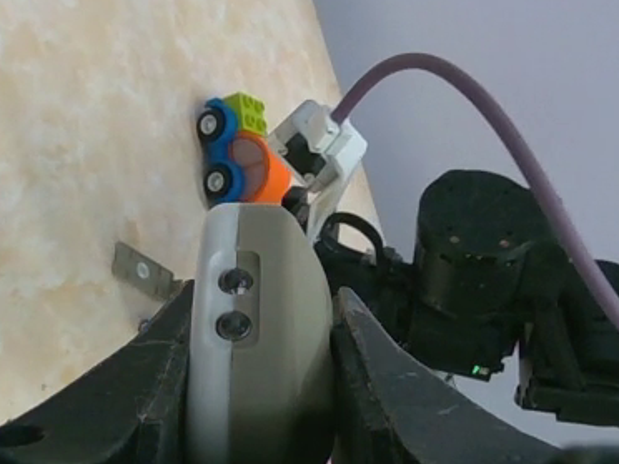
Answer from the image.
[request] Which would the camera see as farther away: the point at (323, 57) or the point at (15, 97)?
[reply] The point at (323, 57)
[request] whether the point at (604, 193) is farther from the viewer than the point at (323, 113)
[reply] Yes
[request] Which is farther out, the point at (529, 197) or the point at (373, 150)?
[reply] The point at (373, 150)
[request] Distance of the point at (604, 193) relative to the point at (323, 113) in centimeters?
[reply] ~53.3 cm
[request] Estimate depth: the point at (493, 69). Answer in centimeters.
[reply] ~83.6 cm
